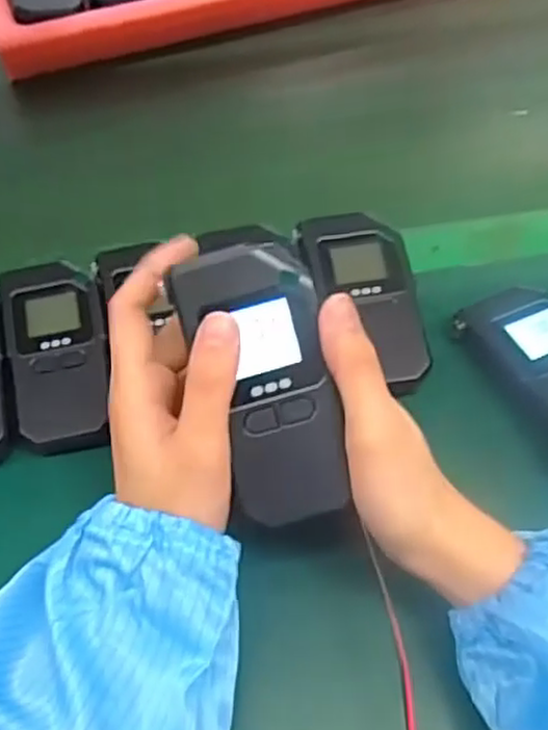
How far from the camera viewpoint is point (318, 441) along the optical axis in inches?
12.43

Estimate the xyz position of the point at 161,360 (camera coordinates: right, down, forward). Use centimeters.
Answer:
(-5.1, -0.2, 33.7)

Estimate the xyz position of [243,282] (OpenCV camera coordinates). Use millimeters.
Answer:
(-13, -33, 309)

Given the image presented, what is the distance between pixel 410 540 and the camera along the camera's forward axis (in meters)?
0.312

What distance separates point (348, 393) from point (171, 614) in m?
0.115

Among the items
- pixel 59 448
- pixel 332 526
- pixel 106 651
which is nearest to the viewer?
pixel 106 651

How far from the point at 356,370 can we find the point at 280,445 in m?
0.045

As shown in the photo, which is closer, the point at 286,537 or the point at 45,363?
the point at 286,537

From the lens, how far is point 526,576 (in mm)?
295

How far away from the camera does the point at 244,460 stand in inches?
12.33

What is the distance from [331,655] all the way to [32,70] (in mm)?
475

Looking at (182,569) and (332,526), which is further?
(332,526)

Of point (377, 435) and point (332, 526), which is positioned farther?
point (332, 526)

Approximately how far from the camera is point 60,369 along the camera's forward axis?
0.410m

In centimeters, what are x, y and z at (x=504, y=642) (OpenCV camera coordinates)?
(9.5, 11.4, 30.1)

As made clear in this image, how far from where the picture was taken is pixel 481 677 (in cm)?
30.6

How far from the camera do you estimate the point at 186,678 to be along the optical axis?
278mm

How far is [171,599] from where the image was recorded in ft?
0.950

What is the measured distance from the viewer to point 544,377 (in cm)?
39.8

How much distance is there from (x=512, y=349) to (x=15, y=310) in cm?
27.7

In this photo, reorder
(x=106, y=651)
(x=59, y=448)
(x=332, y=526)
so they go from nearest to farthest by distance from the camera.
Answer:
(x=106, y=651) < (x=332, y=526) < (x=59, y=448)

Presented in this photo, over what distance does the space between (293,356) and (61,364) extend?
0.158 m

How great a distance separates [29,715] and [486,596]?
19.1cm
